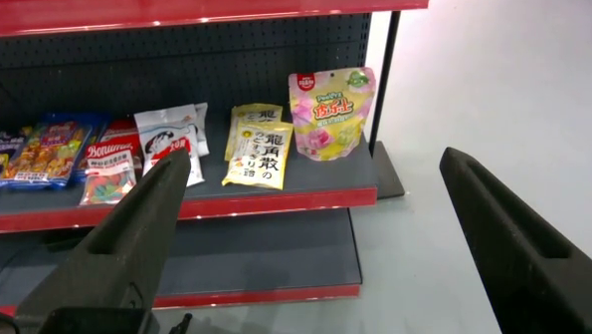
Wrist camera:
Tell me the distance from the viewpoint to the snack pouches near (258, 142). (in cm) A rough figure will do.
76

Tell me the distance from the viewpoint to the spot at pixel (417, 180). (in cm) A rough figure will do.
135

Tell me the distance from the viewpoint to the spot at pixel (229, 112). (in cm) A rough figure will do.
88

Tell me the distance from the viewpoint to the spot at pixel (314, 314). (in cm) A rough figure will do.
103

